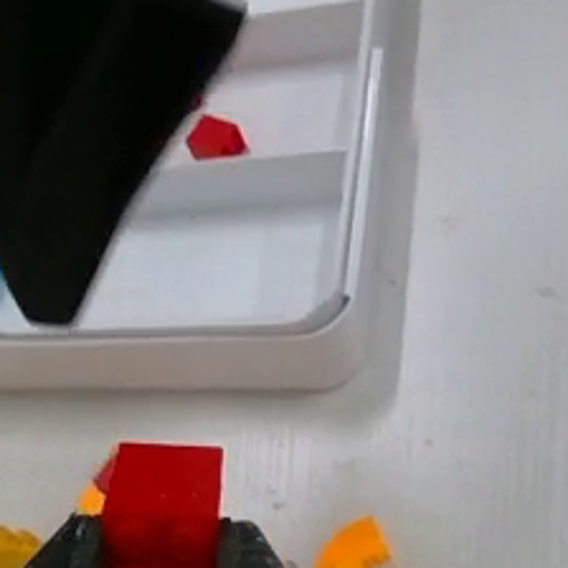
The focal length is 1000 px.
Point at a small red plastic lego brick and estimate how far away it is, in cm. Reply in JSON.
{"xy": [158, 521], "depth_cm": 13.4}
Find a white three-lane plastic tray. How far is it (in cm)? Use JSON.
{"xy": [232, 280], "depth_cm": 41.8}
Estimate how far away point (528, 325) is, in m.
0.38
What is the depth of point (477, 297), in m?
0.39
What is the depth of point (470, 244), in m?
0.40
